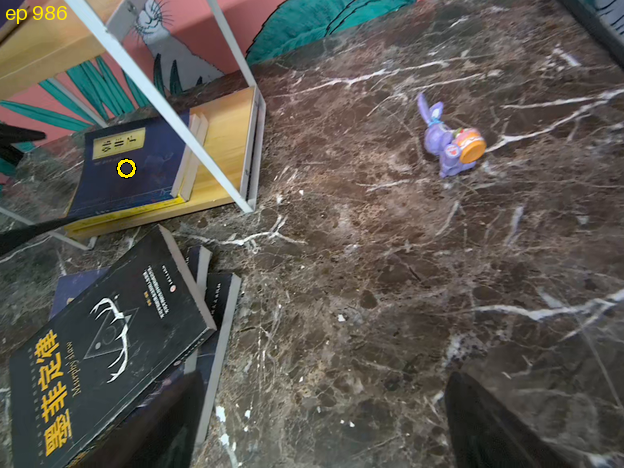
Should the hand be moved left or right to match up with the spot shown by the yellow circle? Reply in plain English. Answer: Left, I think.
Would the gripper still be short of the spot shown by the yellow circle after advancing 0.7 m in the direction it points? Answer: no
